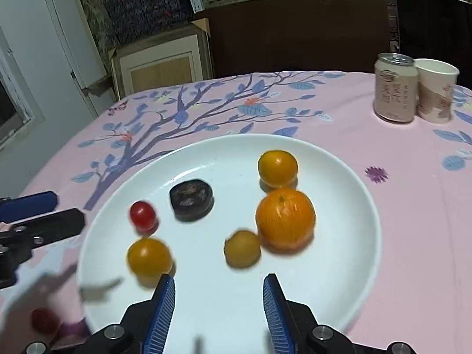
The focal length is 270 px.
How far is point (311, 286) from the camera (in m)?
0.18
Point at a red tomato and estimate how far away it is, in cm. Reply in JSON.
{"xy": [143, 216], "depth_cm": 24.6}
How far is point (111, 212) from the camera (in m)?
0.27
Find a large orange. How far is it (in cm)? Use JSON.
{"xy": [285, 217], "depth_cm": 19.2}
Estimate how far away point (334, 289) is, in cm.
17.1
